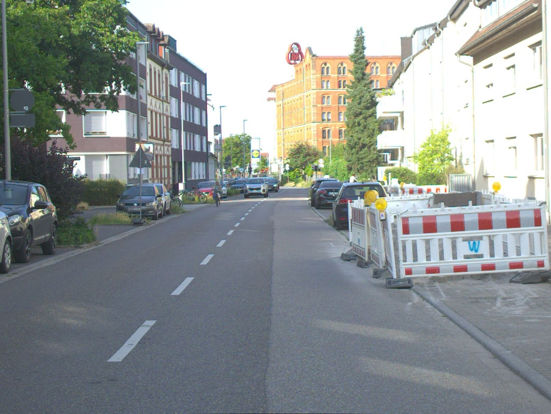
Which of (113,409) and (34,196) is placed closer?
(113,409)

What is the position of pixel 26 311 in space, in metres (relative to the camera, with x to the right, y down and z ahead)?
(-3.08, 1.27, 14.60)

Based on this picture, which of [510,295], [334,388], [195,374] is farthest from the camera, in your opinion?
[510,295]

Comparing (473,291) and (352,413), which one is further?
(473,291)

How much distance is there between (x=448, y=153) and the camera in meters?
58.0

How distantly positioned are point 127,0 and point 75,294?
45788 millimetres

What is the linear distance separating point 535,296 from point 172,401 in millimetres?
7981

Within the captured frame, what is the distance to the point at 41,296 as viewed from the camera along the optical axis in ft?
53.5

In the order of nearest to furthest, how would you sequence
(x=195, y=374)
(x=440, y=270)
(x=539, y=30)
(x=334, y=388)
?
(x=334, y=388) → (x=195, y=374) → (x=440, y=270) → (x=539, y=30)

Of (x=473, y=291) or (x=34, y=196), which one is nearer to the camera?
(x=473, y=291)

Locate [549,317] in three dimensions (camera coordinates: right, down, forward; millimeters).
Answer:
(2992, 1195, 12900)

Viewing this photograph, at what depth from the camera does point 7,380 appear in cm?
941

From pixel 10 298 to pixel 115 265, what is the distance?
582 cm

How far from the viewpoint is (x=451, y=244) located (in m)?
20.1

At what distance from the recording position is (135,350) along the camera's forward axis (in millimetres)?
10894

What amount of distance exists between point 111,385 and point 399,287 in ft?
28.2

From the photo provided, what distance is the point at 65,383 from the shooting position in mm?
9073

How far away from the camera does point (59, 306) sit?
591 inches

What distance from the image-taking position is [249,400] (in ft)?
27.4

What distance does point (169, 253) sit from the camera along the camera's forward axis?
2493cm

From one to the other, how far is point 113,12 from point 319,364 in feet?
175

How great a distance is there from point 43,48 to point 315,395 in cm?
4519

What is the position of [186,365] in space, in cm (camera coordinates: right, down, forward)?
(-75, 132, 992)
